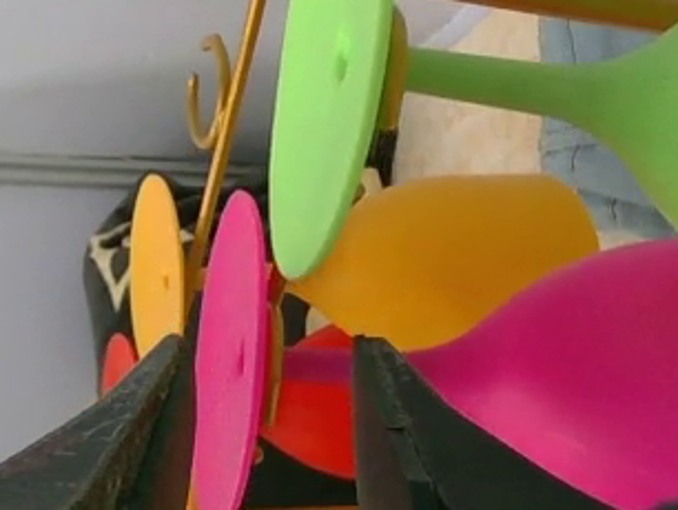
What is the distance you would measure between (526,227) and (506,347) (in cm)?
13.8

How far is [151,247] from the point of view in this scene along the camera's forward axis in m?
0.316

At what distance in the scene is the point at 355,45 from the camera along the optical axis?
118 millimetres

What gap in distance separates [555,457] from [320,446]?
0.193 meters

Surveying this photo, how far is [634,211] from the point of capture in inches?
21.21

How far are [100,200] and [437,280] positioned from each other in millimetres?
791

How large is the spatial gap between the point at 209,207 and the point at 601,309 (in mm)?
122

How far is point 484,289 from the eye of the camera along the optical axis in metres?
0.322

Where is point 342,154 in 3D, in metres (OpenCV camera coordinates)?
(0.000, -0.014, 0.124)

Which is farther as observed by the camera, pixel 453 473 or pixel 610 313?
pixel 610 313

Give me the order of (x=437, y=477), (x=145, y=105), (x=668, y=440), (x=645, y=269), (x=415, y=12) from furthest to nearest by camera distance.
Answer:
(x=145, y=105), (x=415, y=12), (x=645, y=269), (x=668, y=440), (x=437, y=477)

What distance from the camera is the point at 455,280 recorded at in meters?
0.322

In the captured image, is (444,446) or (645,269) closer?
(444,446)

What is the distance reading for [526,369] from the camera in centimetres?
19.8

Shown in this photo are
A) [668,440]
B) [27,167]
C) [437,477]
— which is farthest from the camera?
[27,167]

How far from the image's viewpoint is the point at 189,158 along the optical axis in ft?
3.444

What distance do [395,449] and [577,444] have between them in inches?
4.22

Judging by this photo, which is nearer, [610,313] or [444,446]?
[444,446]

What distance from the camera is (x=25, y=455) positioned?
9.2 centimetres

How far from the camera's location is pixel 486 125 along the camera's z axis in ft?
2.394

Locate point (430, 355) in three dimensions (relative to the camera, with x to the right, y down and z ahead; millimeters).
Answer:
(22, 24, 213)

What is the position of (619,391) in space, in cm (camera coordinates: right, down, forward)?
(6.0, 2.9, 18.9)

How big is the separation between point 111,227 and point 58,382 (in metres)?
0.192
